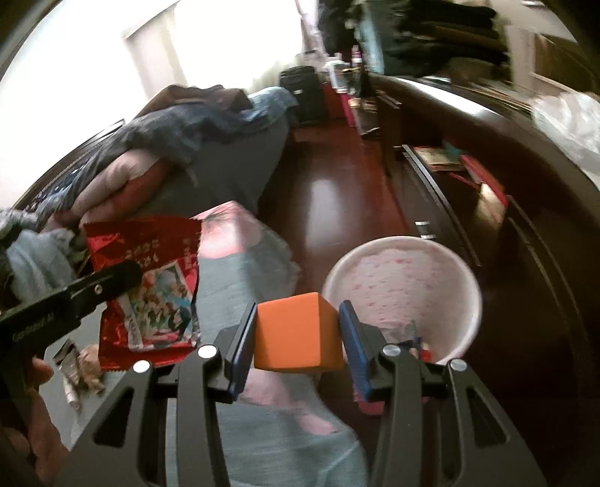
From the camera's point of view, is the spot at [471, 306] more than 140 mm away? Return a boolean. True
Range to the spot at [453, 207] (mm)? 462
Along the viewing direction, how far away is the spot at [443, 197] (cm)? 49.2
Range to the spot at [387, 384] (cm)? 6.2
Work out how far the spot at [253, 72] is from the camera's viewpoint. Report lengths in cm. 224.7
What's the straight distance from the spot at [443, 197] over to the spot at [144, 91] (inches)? 155.1
